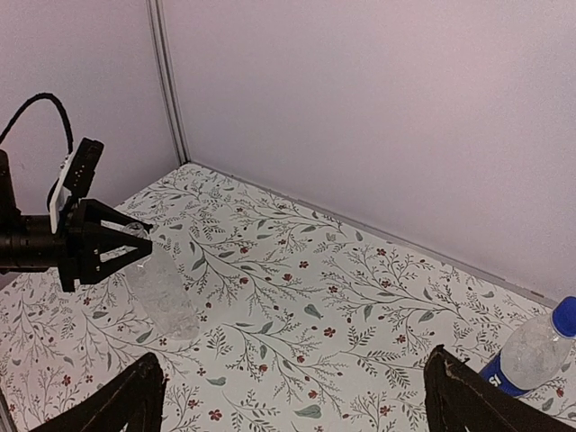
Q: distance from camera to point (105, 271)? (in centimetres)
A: approximately 27.6 centimetres
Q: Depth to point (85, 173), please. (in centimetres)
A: approximately 24.8 centimetres
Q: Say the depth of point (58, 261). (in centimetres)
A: approximately 23.9 centimetres
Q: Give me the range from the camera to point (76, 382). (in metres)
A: approximately 0.346 metres
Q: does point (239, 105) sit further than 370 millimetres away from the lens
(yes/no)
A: yes
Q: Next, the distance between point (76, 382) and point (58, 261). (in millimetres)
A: approximately 261 millimetres
